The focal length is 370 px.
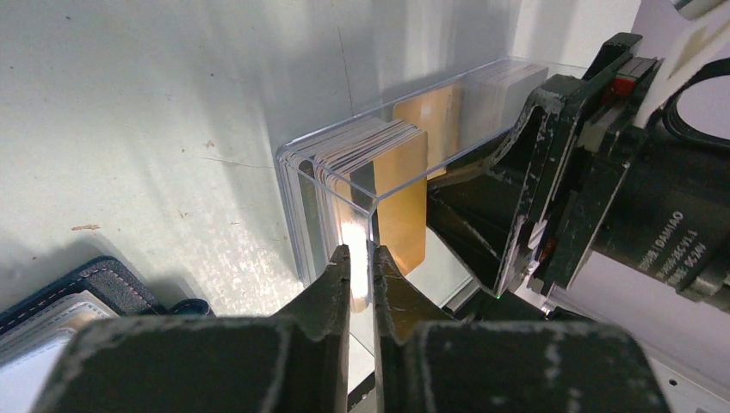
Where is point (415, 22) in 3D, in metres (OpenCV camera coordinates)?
(0.024, -0.094, 0.188)

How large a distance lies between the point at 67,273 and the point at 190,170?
0.052 m

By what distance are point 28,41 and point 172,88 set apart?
36 millimetres

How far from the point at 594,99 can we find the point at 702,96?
1.592ft

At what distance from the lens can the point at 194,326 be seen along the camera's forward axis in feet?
0.110

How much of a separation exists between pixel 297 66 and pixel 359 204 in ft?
0.204

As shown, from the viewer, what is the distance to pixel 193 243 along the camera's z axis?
15.3cm

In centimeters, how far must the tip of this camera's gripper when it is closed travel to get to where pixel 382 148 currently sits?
4.6

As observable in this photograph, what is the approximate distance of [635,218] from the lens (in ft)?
0.445

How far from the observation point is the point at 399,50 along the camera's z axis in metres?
0.188

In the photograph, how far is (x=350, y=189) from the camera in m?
0.148

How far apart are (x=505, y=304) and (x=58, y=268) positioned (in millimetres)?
415

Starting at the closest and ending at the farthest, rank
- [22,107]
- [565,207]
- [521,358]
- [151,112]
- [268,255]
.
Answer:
[521,358] → [22,107] → [151,112] → [565,207] → [268,255]

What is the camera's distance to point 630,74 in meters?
0.132

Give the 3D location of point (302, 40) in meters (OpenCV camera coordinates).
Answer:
(-0.026, -0.067, 0.149)

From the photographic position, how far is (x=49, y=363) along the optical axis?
115 mm

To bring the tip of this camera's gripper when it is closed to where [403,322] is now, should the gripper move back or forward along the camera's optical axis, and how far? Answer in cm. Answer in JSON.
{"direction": "back", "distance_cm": 7.5}

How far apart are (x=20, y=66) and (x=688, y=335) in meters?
0.820

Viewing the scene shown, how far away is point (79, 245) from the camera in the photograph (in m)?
0.123

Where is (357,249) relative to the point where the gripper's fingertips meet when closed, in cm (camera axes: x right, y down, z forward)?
(-0.3, 0.0, 1.3)

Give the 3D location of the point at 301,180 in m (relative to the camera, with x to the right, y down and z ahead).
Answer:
(-0.028, -0.011, 0.157)

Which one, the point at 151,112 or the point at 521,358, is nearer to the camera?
the point at 521,358

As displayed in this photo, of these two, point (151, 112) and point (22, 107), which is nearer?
point (22, 107)

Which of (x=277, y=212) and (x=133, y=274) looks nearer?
(x=133, y=274)

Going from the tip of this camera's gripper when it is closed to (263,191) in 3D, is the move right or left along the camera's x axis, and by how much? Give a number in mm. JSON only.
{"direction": "left", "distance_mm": 45}

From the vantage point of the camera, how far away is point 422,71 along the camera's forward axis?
0.679 feet

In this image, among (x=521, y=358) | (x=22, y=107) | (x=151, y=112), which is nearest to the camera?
(x=521, y=358)
